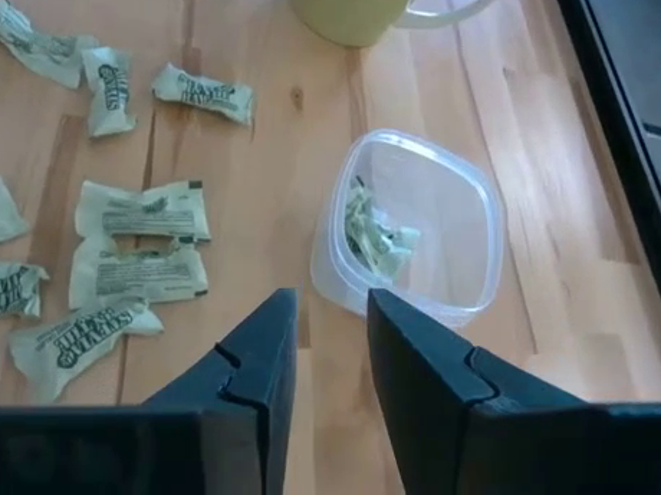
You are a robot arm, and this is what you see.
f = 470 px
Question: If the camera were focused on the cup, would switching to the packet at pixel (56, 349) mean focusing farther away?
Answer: no

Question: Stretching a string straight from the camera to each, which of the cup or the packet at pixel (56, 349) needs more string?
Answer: the cup

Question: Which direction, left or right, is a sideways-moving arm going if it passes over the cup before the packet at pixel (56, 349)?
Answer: left

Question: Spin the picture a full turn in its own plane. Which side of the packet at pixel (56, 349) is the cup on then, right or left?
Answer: right

